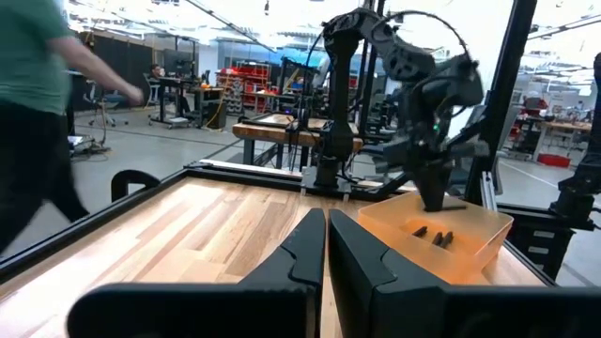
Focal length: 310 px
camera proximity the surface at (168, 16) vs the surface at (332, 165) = surface at (332, 165)
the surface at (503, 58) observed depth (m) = 0.64
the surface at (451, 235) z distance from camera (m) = 0.57
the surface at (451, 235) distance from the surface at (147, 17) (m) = 5.64
